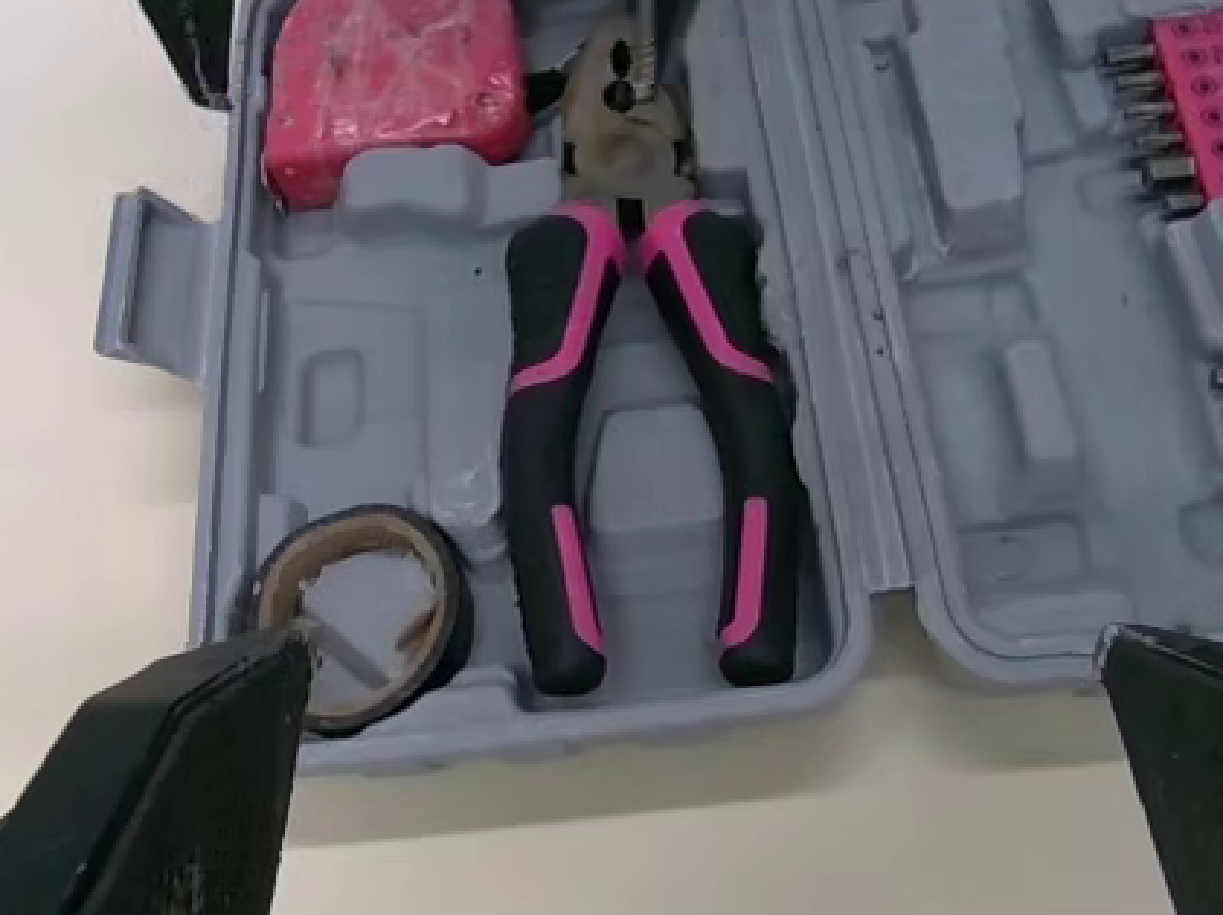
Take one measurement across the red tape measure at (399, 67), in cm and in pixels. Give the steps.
True span ~ 5.8 cm
Edges: (269, 101), (519, 37)
Span in the image = sqrt((519 - 269)**2 + (101 - 37)**2) = 258 px
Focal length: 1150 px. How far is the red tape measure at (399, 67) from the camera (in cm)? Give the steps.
Distance from the camera = focal length * true span / span in the image = 1150 * 5.8 / 258 = 25.9 cm
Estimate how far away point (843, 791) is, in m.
0.197
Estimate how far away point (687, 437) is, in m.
0.221
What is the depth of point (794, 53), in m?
0.240
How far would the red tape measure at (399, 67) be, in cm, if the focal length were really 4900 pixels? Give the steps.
Distance from the camera = focal length * true span / span in the image = 4900 * 5.8 / 258 = 110.2 cm
